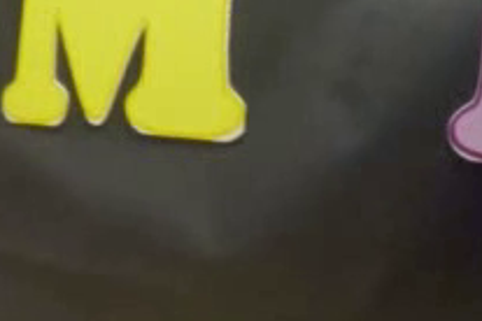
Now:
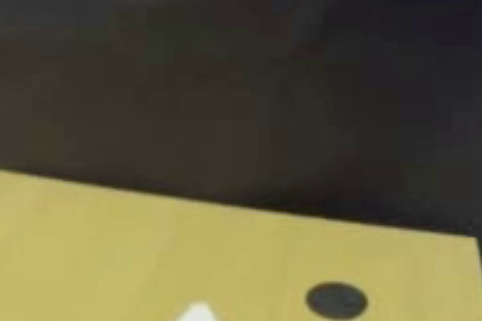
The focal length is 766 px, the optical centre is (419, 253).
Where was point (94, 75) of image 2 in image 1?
[174, 319]
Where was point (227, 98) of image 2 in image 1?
out of view
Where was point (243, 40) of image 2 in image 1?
[312, 293]
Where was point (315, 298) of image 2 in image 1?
out of view
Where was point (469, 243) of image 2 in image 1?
out of view
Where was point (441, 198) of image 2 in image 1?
out of view
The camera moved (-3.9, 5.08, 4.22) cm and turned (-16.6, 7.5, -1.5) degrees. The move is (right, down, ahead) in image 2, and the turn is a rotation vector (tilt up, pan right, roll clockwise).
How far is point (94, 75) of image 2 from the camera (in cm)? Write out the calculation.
Same point in image 1: (174, 319)
Lens distortion: too large to triangulate
Depth ≈ 71.5 cm
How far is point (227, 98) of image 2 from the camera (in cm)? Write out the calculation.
Same point in image 1: out of view, so can't triangulate
Depth ≈ 72.6 cm
